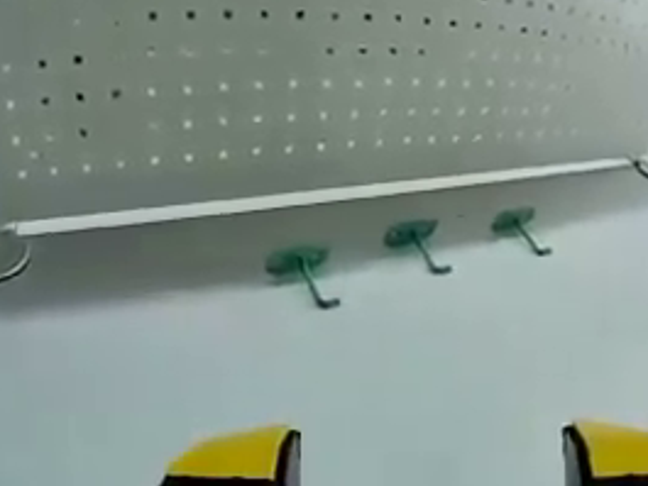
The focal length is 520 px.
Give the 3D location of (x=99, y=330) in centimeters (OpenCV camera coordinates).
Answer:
(-13.6, 5.4, 28.8)

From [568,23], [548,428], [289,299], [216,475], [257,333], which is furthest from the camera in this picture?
[568,23]

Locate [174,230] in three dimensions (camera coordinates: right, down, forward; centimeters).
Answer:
(-11.2, -0.7, 37.7)

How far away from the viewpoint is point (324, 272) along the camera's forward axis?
1.155 ft

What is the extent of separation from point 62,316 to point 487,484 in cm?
25.8

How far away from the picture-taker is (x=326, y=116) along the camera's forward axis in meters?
0.389

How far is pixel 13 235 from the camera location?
0.346 m

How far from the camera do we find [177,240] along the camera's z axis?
36.8 cm

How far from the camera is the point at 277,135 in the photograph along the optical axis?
1.256 ft

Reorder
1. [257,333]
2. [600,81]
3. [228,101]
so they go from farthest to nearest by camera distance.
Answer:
[600,81] → [228,101] → [257,333]

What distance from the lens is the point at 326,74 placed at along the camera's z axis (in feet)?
1.207

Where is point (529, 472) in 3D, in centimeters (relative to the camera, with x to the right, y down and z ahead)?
(9.5, 11.6, 22.3)

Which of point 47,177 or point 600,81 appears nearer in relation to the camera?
point 47,177

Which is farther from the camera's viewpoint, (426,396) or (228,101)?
(228,101)

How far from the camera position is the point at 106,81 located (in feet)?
1.036

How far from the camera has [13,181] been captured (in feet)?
1.074

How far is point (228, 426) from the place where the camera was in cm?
24.4

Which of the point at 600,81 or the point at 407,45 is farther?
the point at 600,81

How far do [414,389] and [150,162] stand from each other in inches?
9.37

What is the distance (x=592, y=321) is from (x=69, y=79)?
390 mm

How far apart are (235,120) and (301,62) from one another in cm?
6.4

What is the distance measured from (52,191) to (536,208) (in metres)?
0.411
